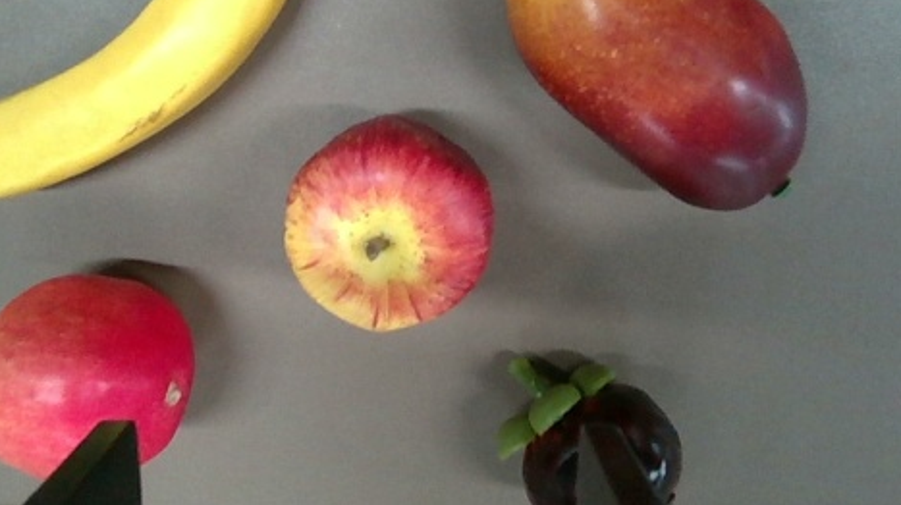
the apple at (388, 222) vertical offset from gripper line, gripper frame (m)	up 0.043
the apple at (388, 222) lateral position vs fingertips (m)	right 0.005
the pinkish-red round fruit at (87, 347) distance (gripper tips) (m)	0.135
remaining TCP advance to the apple at (388, 222) (m)	0.076
